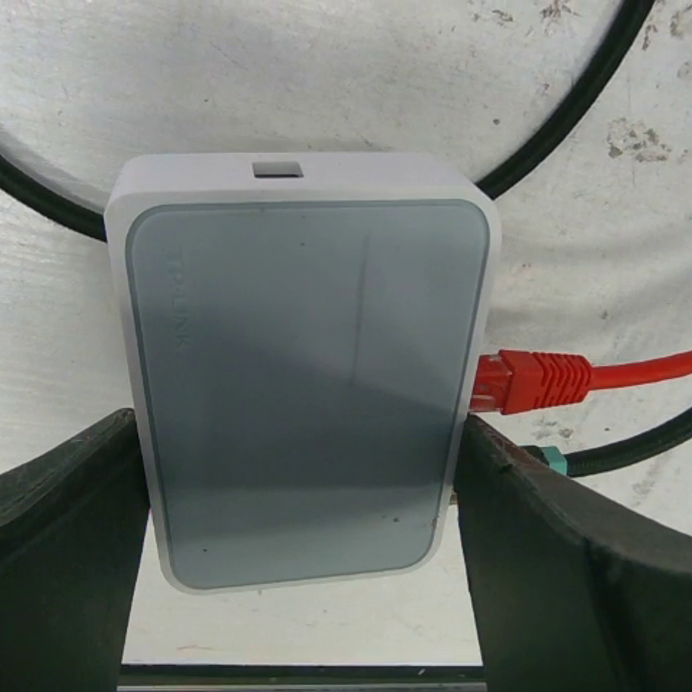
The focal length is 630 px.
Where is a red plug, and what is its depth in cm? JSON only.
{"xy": [526, 381], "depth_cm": 14.5}
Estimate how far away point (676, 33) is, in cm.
16.7
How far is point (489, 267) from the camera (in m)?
0.117
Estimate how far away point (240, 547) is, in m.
0.147
